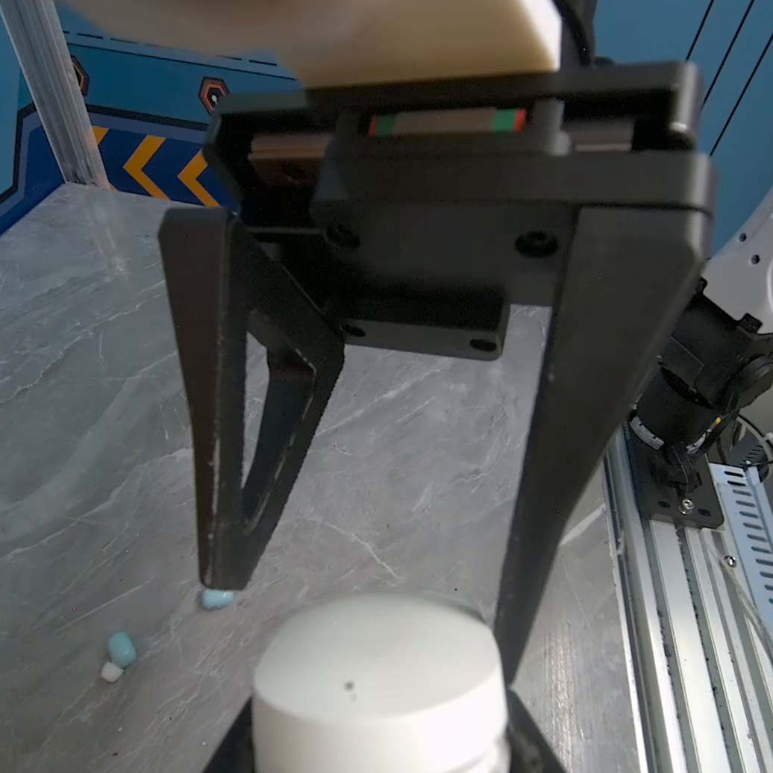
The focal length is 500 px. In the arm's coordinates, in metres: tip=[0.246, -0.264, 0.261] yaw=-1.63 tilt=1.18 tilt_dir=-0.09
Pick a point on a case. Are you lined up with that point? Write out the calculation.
Case: at (380, 730)
Going straight down, the gripper lands at: (377, 723)
Offset right in the picture: about -0.003 m
Offset up in the picture: about -0.007 m
Picture right, in the arm's axes = (cos(yaw), sin(yaw)) = (cos(-1.63), sin(-1.63)) = (-0.059, -0.998)
Picture up, in the arm's axes = (-sin(yaw), cos(yaw)) = (0.998, -0.059)
Move = offset right * picture right + offset up * picture up = -0.003 * (-0.059, -0.998) + (-0.007) * (0.998, -0.059) = (-0.007, 0.003) m
Goal = tip + move = (0.246, -0.264) + (-0.007, 0.003) = (0.239, -0.261) m
Length of the move = sqrt((-0.007)^2 + 0.003^2) = 0.008 m
Lined up (within 0.02 m)? 0.008 < 0.02, so yes
